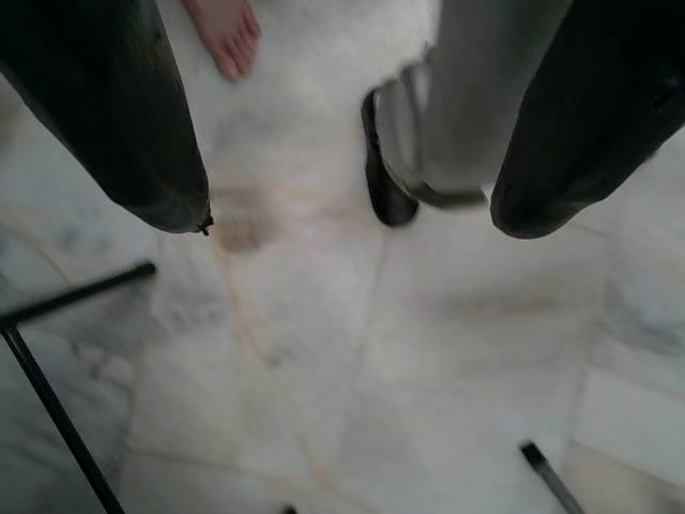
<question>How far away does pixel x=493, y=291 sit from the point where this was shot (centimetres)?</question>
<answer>around 61.1 cm</answer>
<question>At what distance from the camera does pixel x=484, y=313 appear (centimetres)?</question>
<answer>around 61.1 cm</answer>
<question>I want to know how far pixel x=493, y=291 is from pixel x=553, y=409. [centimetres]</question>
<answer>around 19.0 cm</answer>
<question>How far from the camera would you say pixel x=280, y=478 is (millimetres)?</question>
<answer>around 624 mm</answer>
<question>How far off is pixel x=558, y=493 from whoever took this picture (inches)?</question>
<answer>around 21.7 in</answer>
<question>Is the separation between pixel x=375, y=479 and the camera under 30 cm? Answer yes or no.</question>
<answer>no</answer>
